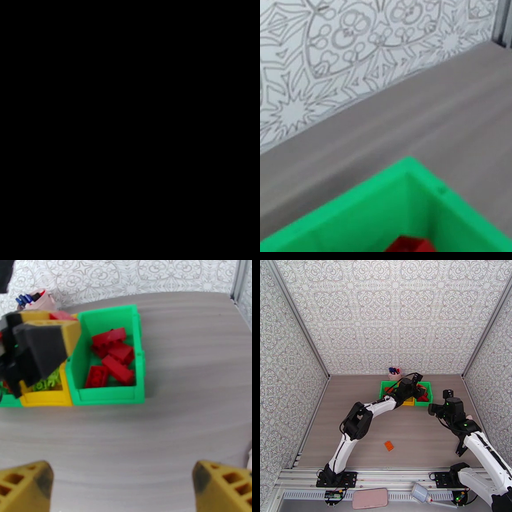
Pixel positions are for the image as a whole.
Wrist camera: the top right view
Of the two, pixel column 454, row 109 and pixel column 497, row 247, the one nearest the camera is pixel column 497, row 247.
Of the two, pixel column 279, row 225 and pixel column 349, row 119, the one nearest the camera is pixel column 279, row 225.
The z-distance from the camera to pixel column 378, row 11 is 15.8 inches.
